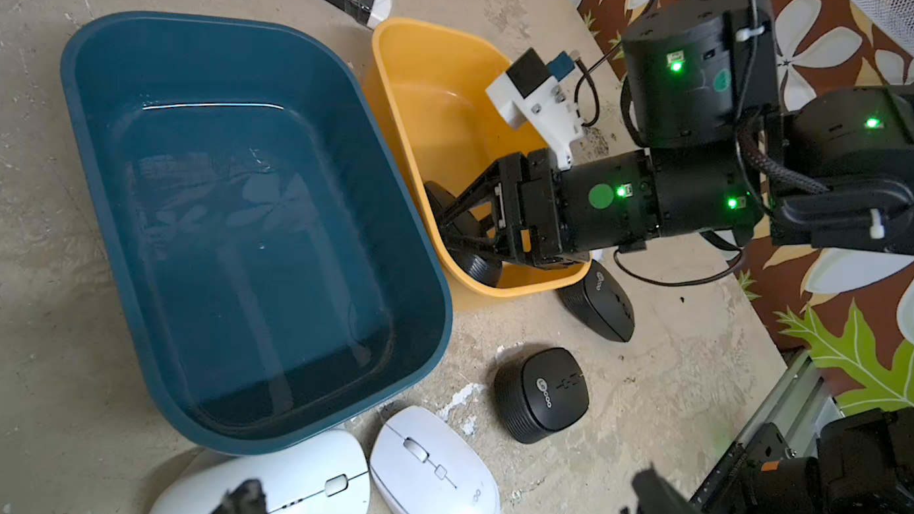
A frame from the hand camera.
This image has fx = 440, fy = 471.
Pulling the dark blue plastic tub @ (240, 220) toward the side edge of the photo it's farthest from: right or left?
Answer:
Right.
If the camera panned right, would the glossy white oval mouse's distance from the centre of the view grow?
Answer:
Yes.
